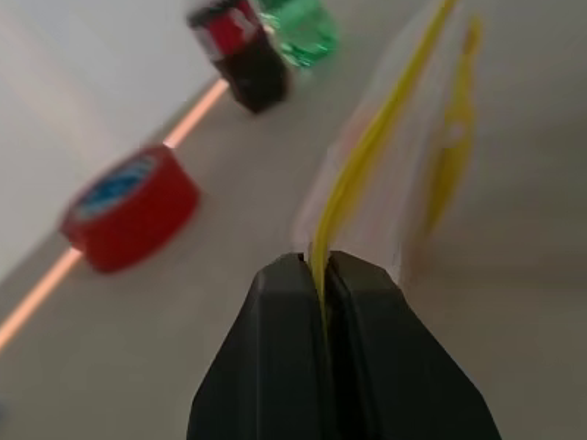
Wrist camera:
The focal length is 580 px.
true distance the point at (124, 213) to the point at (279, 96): 8.2 inches
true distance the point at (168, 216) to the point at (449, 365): 15.6 inches
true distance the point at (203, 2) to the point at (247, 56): 2.5 inches
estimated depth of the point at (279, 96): 22.1 inches
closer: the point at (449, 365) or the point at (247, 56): the point at (449, 365)
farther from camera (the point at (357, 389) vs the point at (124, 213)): the point at (124, 213)
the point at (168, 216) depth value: 17.6 inches
